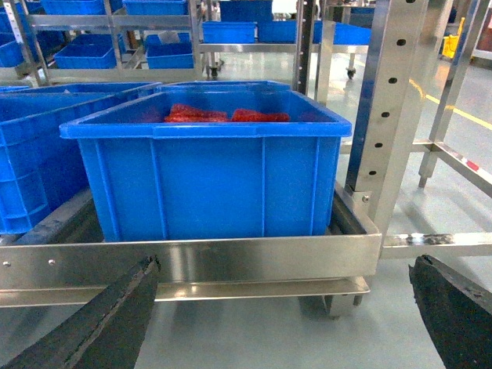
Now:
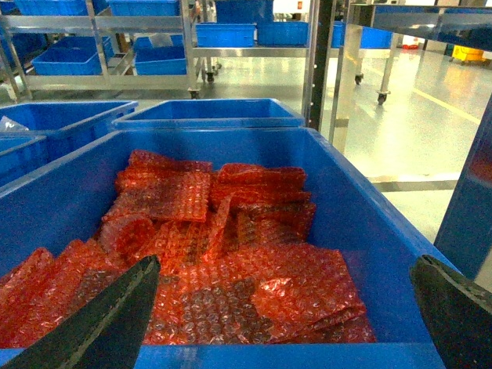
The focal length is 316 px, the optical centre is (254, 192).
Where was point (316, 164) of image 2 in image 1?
[295, 108]
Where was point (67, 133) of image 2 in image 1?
[125, 95]
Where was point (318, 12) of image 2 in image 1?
[303, 11]
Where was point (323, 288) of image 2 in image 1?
hidden
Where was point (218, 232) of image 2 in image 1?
hidden
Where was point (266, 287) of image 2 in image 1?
hidden
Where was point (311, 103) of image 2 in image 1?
[299, 81]
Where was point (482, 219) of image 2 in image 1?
[367, 110]
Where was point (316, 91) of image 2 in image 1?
[303, 71]
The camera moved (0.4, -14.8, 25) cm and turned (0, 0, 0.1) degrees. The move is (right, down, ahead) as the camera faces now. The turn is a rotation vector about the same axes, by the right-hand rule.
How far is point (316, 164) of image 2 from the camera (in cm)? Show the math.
In image 1: (295, 108)
Lens distortion: small
Corrected for the turn = (295, 108) rotated by (0, 0, -0.1) degrees = (295, 108)
Parallax in y = 108 - 164 = -56 px
Pixels from centre = 108 - 192 = -84 px
Depth = (focal length * move down - pixels from centre * move ahead) / parallax = (316 * (-14.8) - (-84) * 25) / (-56) = (-4676.8 - (-2100)) / (-56) = -2576.8 / (-56) = 46.0 cm
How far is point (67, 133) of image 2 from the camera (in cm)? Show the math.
In image 1: (125, 95)
Lens distortion: small
Corrected for the turn = (125, 95) rotated by (0, 0, -0.1) degrees = (125, 95)
Parallax in x = 125 - 67 = 58 px
Pixels from centre = 125 - 254 = -129 px
Depth = (focal length * move right - pixels from centre * move ahead) / parallax = (316 * 0.4 - (-129) * 25) / 58 = (126.4 - (-3225)) / 58 = 3351.4 / 58 = 57.8 cm
